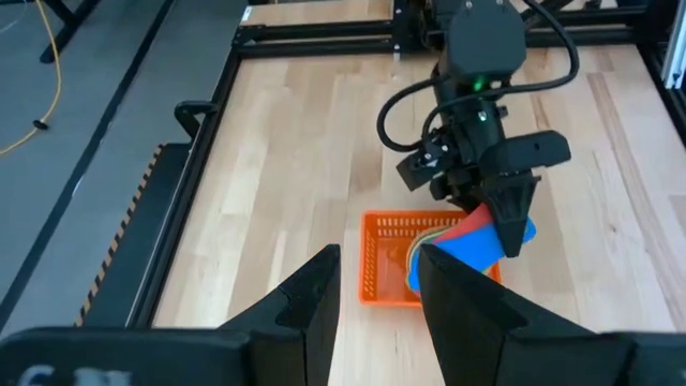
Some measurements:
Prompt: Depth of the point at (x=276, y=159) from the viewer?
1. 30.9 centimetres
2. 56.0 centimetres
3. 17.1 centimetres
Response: 2. 56.0 centimetres

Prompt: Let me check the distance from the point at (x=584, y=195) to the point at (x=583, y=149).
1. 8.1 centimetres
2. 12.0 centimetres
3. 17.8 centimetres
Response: 1. 8.1 centimetres

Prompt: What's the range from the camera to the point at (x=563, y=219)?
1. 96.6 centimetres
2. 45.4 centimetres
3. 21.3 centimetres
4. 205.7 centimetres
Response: 2. 45.4 centimetres

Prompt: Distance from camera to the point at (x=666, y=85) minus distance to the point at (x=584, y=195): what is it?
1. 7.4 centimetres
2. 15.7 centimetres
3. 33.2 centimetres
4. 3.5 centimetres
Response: 1. 7.4 centimetres

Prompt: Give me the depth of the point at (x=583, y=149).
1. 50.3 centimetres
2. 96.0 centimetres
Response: 1. 50.3 centimetres

